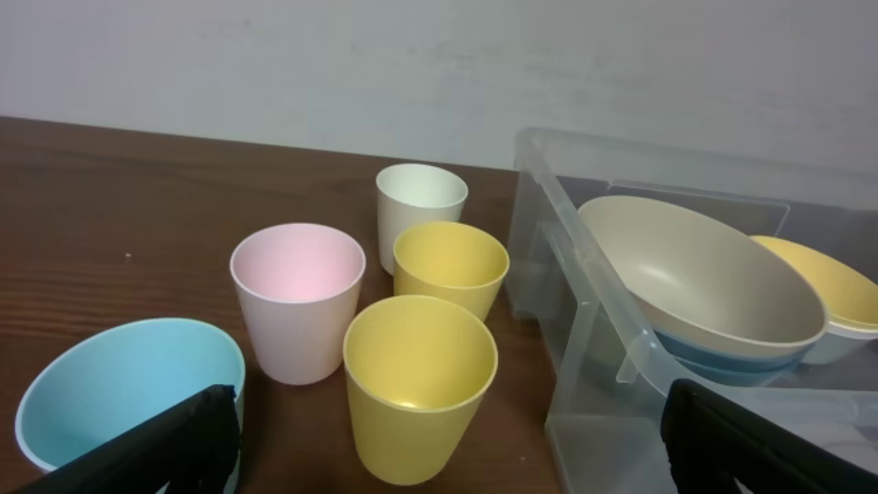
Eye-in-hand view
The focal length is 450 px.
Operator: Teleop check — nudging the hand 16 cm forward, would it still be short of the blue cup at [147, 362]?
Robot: nope
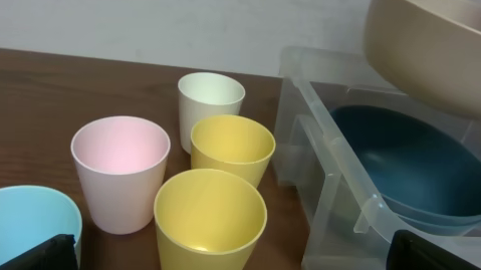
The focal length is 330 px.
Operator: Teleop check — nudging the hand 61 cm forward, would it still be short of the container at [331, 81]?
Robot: nope
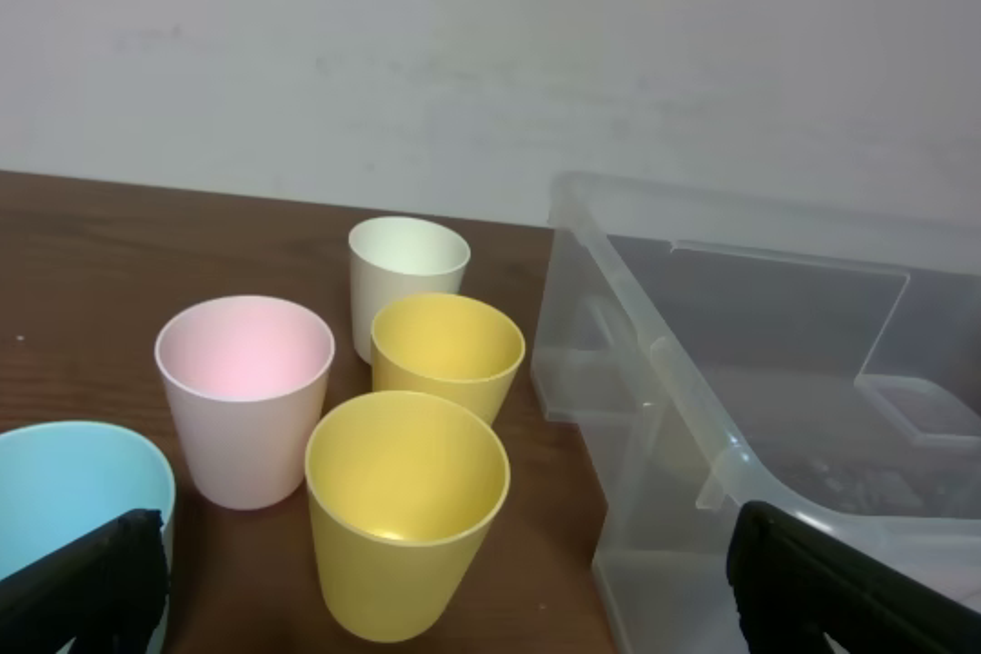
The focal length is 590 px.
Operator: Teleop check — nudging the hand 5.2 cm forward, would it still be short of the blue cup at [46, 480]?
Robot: yep
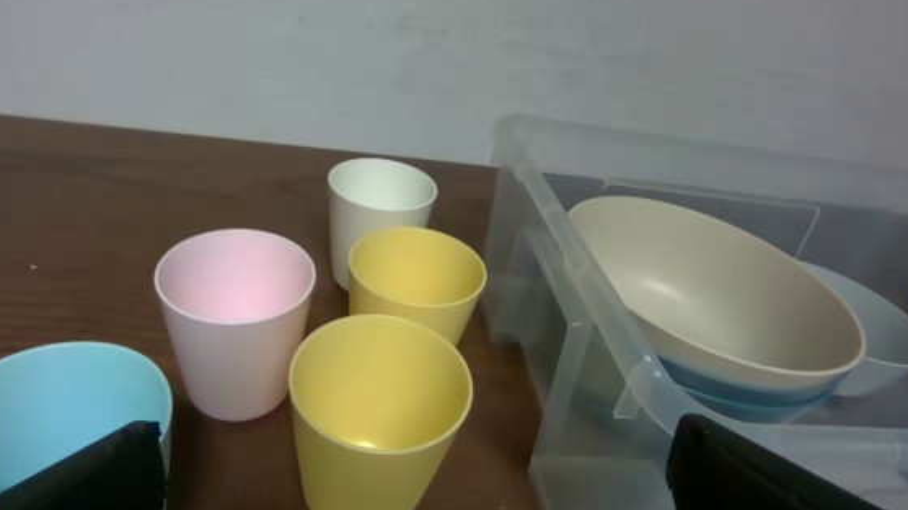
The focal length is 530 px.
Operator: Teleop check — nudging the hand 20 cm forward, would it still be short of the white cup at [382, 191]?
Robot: yep
